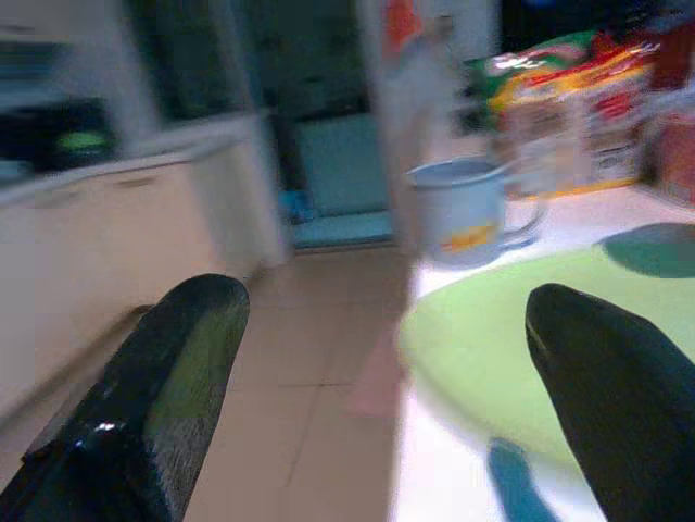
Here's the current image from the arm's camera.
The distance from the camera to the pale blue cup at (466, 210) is 36.4 cm.
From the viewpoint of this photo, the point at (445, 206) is 36.5 cm away.
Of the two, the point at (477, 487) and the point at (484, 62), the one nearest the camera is the point at (477, 487).
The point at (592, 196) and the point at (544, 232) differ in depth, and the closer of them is the point at (544, 232).
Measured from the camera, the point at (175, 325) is 7.3 cm away.
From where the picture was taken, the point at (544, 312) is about 9.2 cm away.
